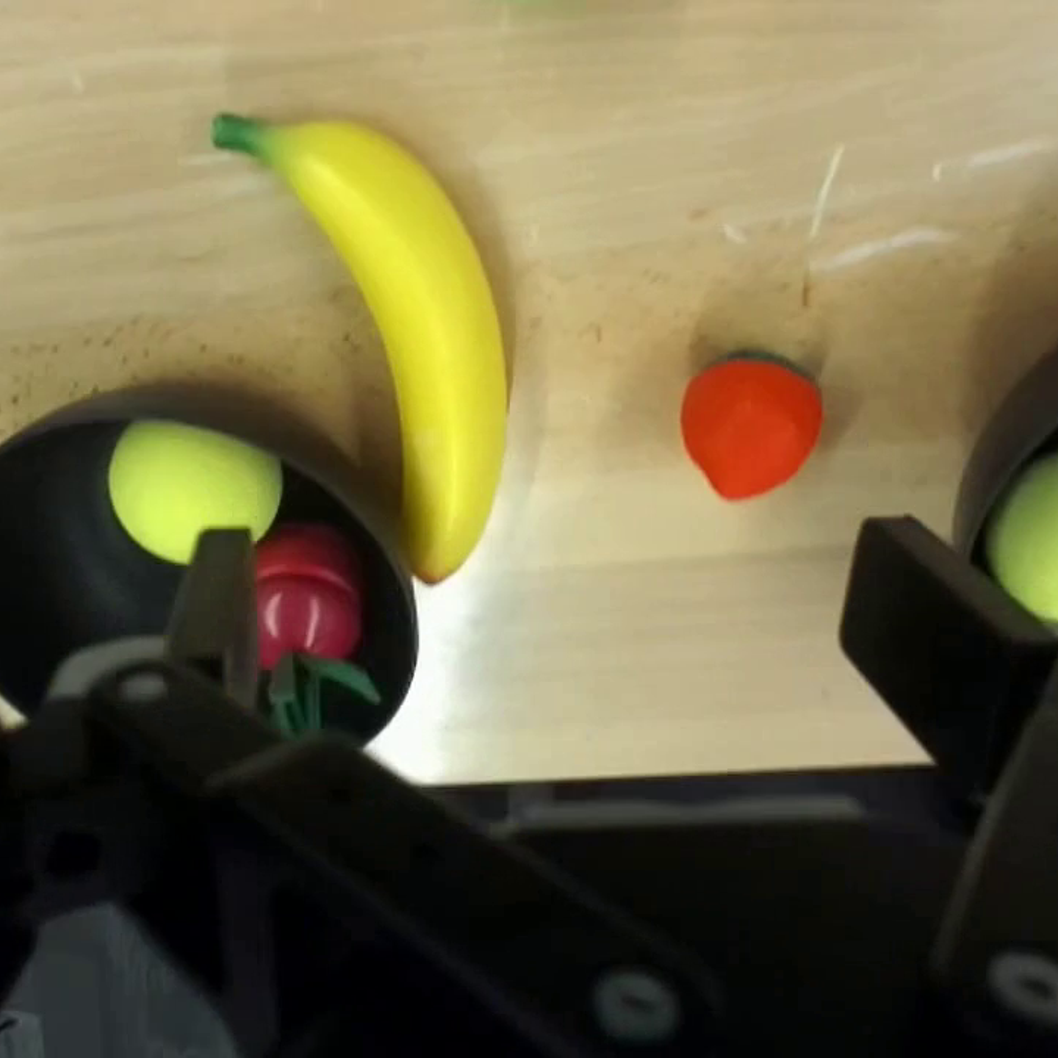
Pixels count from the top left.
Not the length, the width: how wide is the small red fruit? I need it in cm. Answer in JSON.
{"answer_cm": 4.4}
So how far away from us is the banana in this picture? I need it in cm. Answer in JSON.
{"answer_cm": 33.3}
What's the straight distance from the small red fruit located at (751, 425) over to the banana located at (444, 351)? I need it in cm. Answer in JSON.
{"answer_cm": 9.7}
